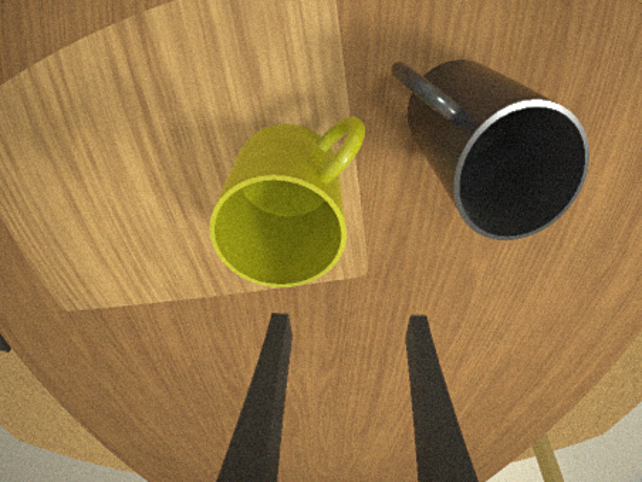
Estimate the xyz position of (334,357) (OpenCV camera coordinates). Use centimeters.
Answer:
(1.5, 14.6, 43.9)

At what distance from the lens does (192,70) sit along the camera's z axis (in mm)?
232

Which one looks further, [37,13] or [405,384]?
[405,384]

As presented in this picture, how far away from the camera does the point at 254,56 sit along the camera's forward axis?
229 millimetres

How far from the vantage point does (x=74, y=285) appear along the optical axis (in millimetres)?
359

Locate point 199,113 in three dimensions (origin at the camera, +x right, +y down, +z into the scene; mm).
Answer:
(-93, -96, 253)

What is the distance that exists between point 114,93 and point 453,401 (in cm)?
62.2

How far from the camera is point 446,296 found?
1.236 feet

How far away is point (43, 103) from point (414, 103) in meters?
0.31

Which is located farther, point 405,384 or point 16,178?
point 405,384

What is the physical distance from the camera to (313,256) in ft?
0.83

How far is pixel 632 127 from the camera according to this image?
24.8 centimetres

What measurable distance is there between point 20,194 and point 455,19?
1.397 ft

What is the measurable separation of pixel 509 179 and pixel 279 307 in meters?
0.26

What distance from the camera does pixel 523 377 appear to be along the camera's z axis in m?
0.51

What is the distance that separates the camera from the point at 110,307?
1.252 feet

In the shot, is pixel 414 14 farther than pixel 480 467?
No
